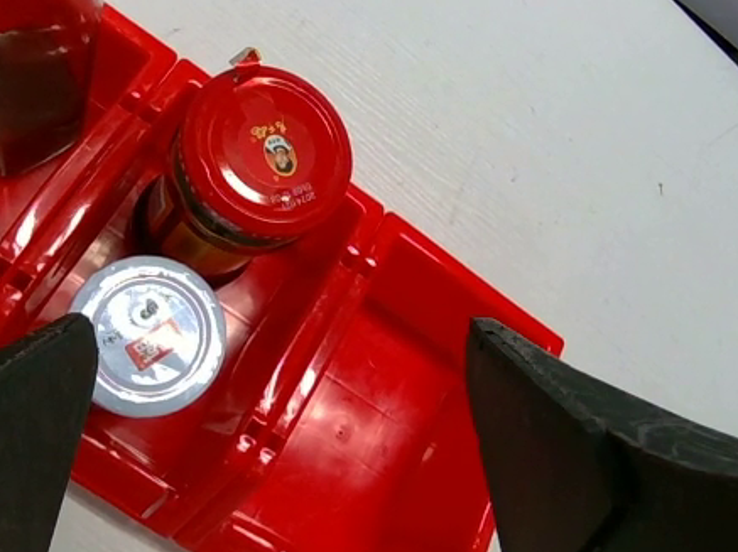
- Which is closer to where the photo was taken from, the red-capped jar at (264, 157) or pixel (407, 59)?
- The red-capped jar at (264, 157).
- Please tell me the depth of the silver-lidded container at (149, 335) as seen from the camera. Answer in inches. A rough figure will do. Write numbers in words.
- Ten inches.
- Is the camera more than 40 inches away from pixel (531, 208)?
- No.
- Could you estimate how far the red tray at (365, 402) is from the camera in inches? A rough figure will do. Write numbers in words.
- Fifteen inches.
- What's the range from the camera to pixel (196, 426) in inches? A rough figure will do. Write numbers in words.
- Thirteen inches.
